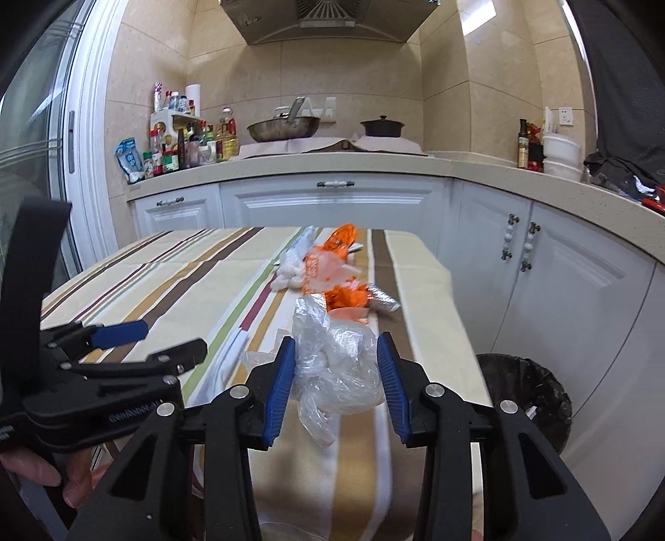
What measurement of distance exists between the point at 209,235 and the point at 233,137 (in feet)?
2.18

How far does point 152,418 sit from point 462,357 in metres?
0.22

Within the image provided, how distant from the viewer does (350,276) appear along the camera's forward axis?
26.2 centimetres

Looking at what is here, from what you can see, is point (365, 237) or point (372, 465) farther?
point (365, 237)

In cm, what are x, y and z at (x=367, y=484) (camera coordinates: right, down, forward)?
(1.8, 11.5, 11.0)

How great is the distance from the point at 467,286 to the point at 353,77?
1173 millimetres

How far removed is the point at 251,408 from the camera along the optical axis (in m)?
0.07

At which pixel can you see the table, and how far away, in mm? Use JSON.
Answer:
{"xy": [200, 287], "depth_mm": 324}

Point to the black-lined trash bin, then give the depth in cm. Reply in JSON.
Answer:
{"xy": [524, 395], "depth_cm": 36.5}

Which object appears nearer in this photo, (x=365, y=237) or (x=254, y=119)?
(x=365, y=237)

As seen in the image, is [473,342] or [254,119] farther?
[254,119]

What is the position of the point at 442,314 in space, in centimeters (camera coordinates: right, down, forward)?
(11.6, 3.7, 26.1)

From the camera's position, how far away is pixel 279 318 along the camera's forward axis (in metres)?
0.26

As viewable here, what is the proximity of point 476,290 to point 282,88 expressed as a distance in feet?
4.27

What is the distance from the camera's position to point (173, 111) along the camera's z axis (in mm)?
737

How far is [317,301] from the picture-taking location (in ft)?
0.43

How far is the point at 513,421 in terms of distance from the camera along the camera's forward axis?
2.20 inches

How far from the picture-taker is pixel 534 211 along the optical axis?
429mm

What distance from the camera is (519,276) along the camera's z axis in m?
0.51
